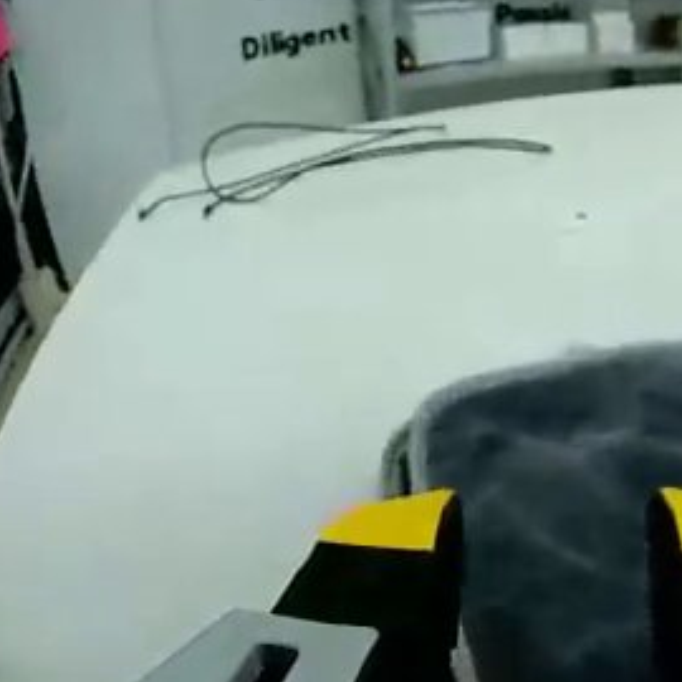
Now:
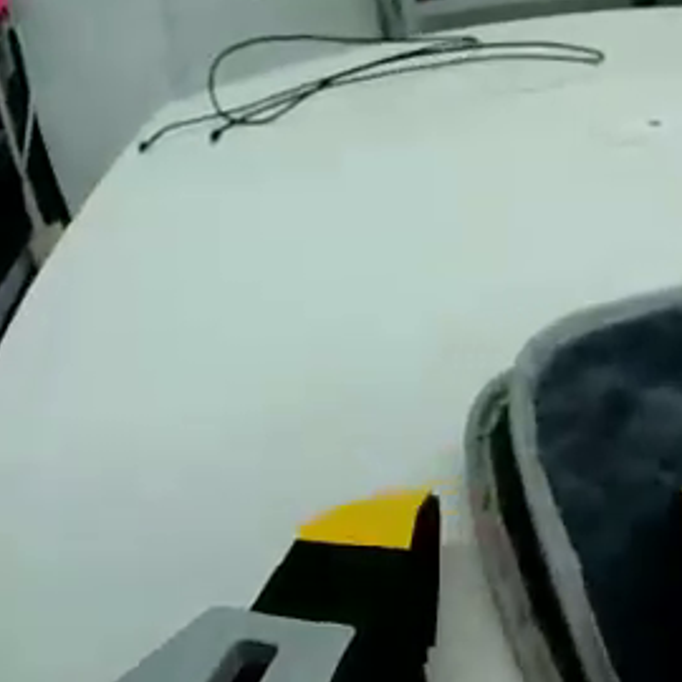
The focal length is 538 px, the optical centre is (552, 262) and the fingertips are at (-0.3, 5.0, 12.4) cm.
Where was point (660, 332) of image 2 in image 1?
[525, 395]
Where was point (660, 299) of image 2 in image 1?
[532, 369]
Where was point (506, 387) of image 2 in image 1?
[407, 433]
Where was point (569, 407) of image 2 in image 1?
[453, 448]
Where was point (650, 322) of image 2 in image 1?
[519, 387]
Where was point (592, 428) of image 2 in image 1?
[467, 463]
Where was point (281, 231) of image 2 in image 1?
[268, 305]
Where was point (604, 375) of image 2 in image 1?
[482, 427]
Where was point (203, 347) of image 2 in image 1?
[205, 394]
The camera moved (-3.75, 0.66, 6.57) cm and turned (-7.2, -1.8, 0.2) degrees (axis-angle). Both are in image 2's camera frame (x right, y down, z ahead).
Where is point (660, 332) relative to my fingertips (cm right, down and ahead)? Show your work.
In image 1: (525, 395)
Lens distortion: small
Corrected for the turn = (525, 395) rotated by (7.2, 1.8, -0.2) degrees = (543, 325)
Disparity in x = 543 - 660 = -117 px
Pixels from centre = 543 - 552 = -9 px
Depth = (focal length * move right - pixels from centre * move ahead) / disparity = (538 * (-3.75) - (-9) * 6.57) / (-117) = (-2017.5 - (-59.13)) / (-117) = -1958.37 / (-117) = 16.7 cm
Right of the camera = (x - centre x) * depth / focal length = (660 - 552) * 16.7 / 538 = 3.4 cm
Down from the camera = (y - centre y) * depth / focal length = (332 - 262) * 16.7 / 538 = 2.2 cm
From the fingertips = (right, down, depth) - fingertips = (3.4, 2.2, 16.7) - (-0.3, 5.0, 12.4) = (3.7, -2.8, 4.3) cm
Is that point where the fingertips would close? no
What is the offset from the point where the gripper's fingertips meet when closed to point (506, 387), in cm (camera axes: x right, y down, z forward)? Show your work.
In image 1: (407, 433)
Lens distortion: too large to triangulate
Depth ~ 14.7 cm
Right of the camera = (x - centre x) * depth / focal length = (506 - 552) * 14.7 / 538 = -1.3 cm
Down from the camera = (y - centre y) * depth / focal length = (387 - 262) * 14.7 / 538 = 3.4 cm
From the fingertips = (right, down, depth) - fingertips = (-1.3, 3.4, 14.7) - (-0.3, 5.0, 12.4) = (-1.0, -1.6, 2.3) cm
Is that point where the fingertips would close? no
